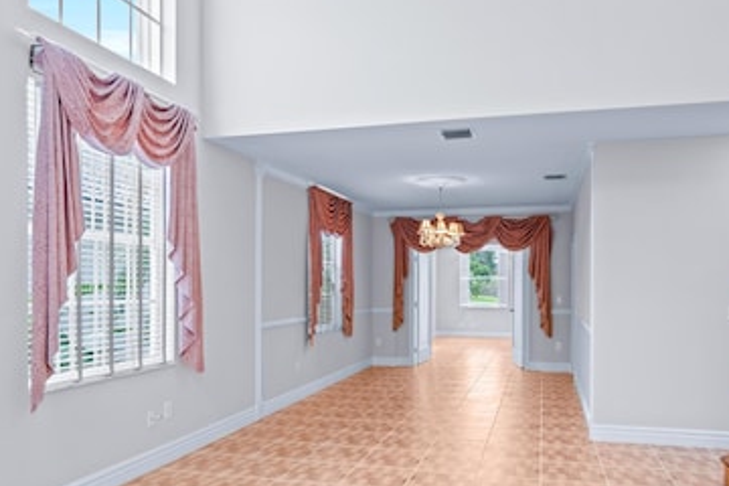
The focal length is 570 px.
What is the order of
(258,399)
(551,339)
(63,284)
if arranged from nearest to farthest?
(63,284) → (258,399) → (551,339)

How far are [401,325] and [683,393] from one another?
5226 millimetres

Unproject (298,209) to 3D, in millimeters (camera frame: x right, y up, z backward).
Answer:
(-742, 369, -6748)

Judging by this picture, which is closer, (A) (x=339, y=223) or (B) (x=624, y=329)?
(B) (x=624, y=329)

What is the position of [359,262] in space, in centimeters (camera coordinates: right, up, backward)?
(-5, -33, -911)

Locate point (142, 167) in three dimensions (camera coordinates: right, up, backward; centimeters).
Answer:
(-159, 53, -430)

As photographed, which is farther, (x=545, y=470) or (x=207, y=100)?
(x=207, y=100)

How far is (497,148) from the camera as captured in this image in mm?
5195

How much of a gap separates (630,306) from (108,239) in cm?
413

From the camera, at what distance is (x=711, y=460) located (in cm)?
412

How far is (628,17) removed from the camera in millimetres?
3885

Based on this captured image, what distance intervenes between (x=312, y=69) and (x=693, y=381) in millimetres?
4032

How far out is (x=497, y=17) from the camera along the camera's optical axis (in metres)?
4.15

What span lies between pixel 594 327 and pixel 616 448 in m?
1.03

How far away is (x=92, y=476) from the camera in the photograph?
12.0 ft

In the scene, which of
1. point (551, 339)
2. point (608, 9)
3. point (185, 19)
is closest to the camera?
point (608, 9)

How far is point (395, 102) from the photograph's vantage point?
4361 millimetres

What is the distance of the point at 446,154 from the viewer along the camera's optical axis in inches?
216

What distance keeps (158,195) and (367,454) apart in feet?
8.43

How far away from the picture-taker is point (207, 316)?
484cm

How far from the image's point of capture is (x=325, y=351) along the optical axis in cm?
749

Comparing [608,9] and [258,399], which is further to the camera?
[258,399]

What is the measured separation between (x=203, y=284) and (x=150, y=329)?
23.6 inches
